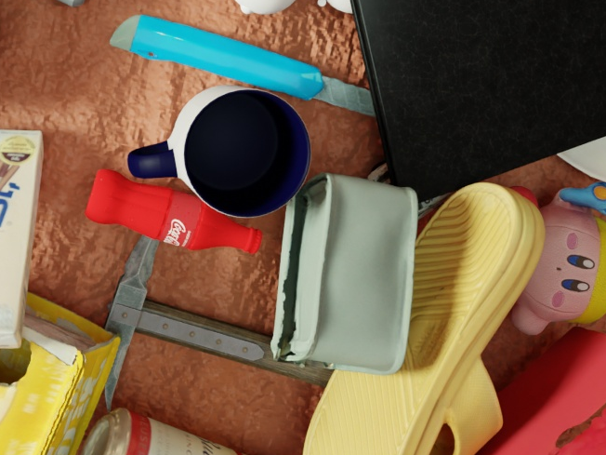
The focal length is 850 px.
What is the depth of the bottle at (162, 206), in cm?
57.5
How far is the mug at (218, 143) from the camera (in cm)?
55.9
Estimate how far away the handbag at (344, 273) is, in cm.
55.7
